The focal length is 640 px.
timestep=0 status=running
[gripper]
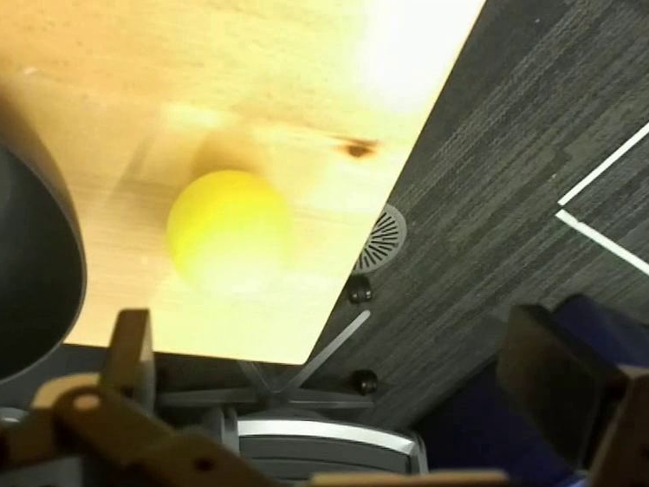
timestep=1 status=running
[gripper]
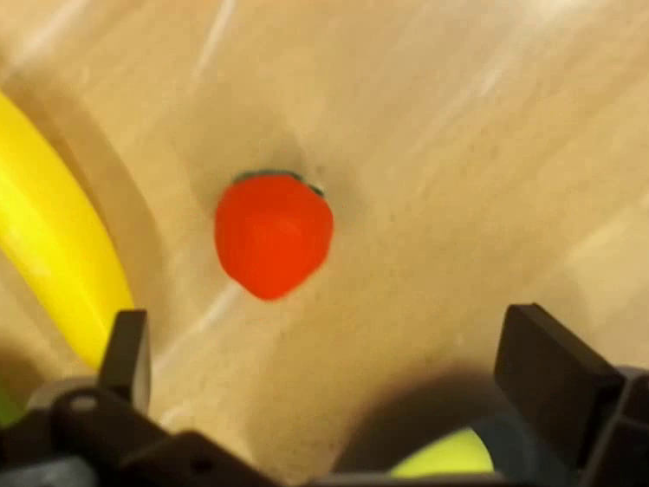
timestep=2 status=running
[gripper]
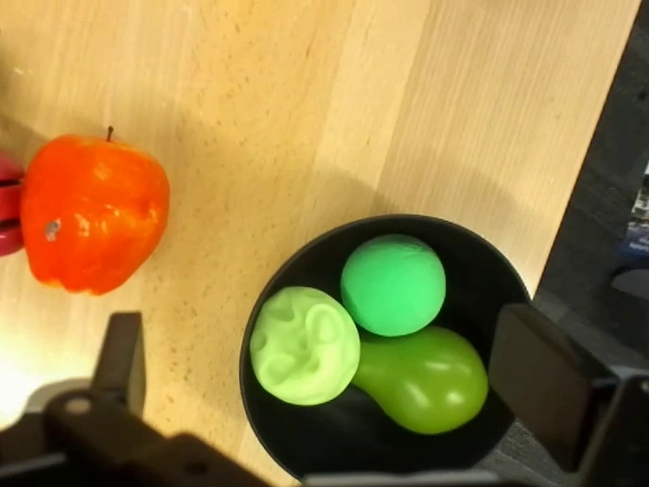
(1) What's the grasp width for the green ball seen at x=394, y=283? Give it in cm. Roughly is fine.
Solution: 6
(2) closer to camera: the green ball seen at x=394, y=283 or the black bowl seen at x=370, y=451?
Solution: green ball
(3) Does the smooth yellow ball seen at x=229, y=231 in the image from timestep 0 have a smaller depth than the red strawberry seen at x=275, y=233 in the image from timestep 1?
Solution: No.
